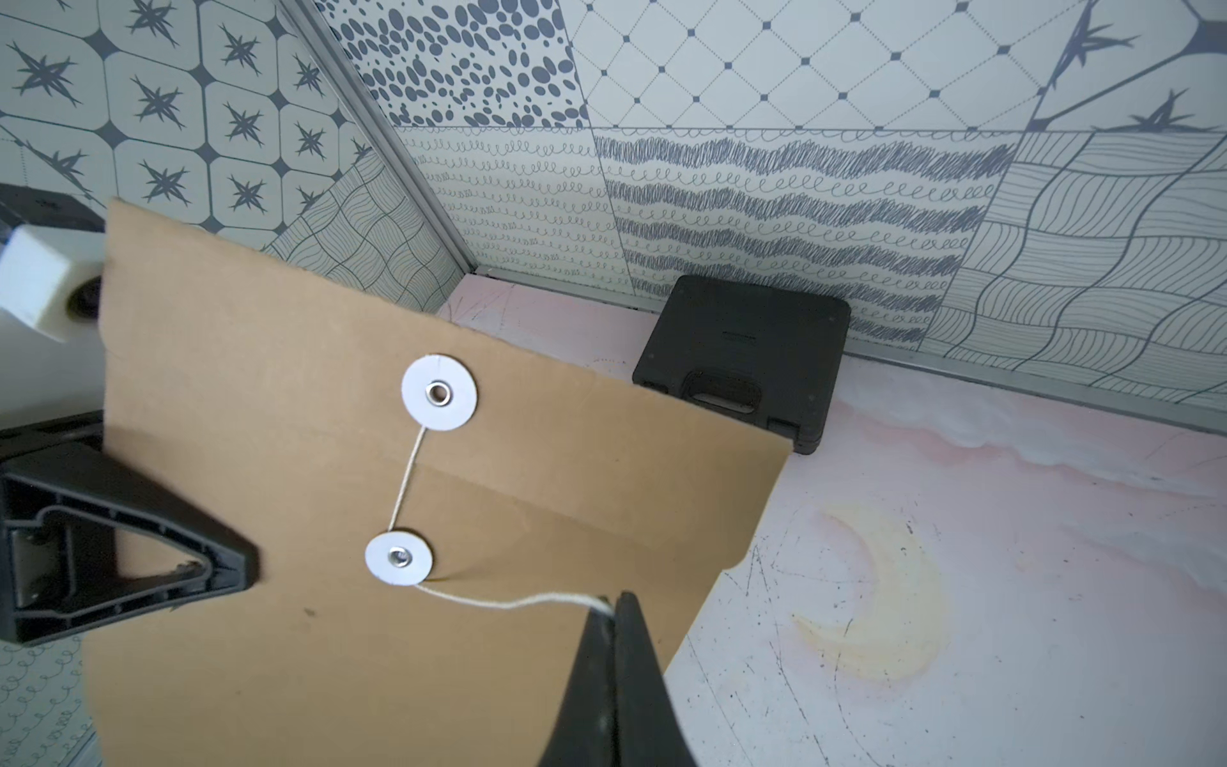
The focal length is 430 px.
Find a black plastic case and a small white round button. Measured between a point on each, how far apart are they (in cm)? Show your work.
Black plastic case: at (743, 353), depth: about 53.3 cm
Small white round button: at (398, 555), depth: about 15.6 cm
Difference across the image: about 26.0 cm
Depth difference = 53.3 - 15.6 = 37.7 cm
Total distance = sqrt(difference across the image^2 + depth difference^2) = sqrt(26.0^2 + 37.7^2) = 45.8 cm
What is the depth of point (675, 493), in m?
0.14
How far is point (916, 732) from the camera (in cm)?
36.7
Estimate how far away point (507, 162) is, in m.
0.64
